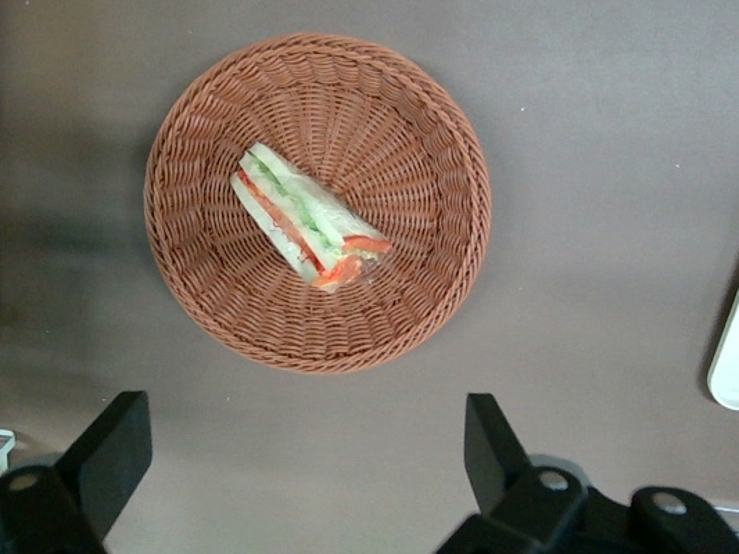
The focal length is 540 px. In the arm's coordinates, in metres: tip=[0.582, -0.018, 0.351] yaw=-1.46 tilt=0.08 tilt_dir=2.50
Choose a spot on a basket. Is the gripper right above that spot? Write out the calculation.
Basket: pixel (340, 104)
Spot straight below the gripper: (353, 218)
Error right in the image ≈ -0.013 m
Error up in the image ≈ 0.088 m
Image right, in the arm's axes = (cos(yaw), sin(yaw)) = (cos(-1.46), sin(-1.46)) = (0.111, -0.994)
Image up, in the arm's axes = (-sin(yaw), cos(yaw)) = (0.994, 0.111)
Move = error right × image right + error up × image up = -0.013 × (0.111, -0.994) + 0.088 × (0.994, 0.111) = (0.086, 0.023) m
Goal = tip + move = (0.582, -0.018) + (0.086, 0.023) = (0.668, 0.005) m
Distance to move = √(0.086² + 0.023²) = 0.089 m
Lined up (within 0.02 m)? 0.089 ≥ 0.02, so no
